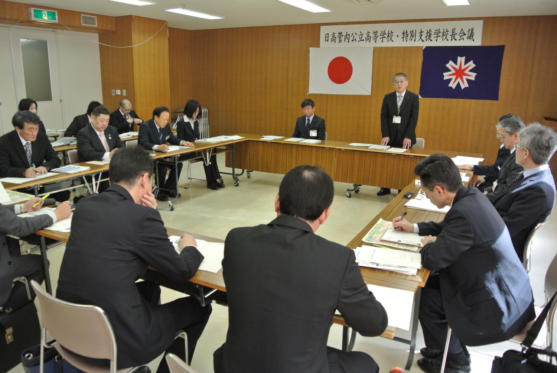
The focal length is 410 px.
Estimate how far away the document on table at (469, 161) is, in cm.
491.4
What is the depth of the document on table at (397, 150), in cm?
552.3
